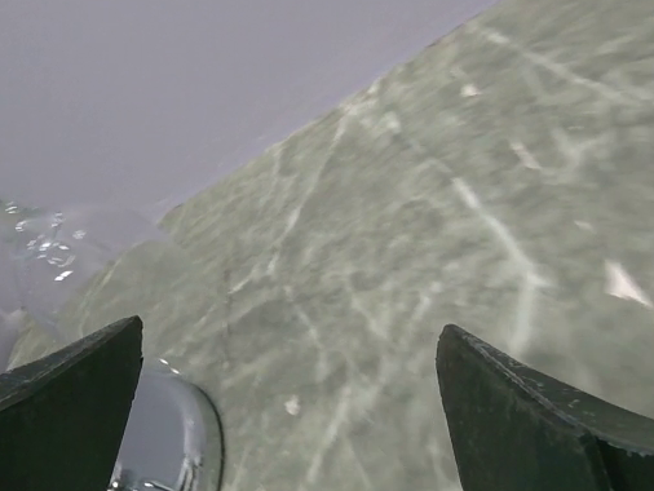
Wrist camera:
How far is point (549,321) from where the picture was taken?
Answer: Point (549,321) sits about 0.237 metres away.
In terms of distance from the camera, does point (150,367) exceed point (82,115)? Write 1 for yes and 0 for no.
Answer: 0
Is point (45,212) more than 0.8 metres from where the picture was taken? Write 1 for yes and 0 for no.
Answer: 0
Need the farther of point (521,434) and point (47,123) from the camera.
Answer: Point (47,123) is further.
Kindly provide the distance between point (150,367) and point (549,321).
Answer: Looks like 0.277 metres.
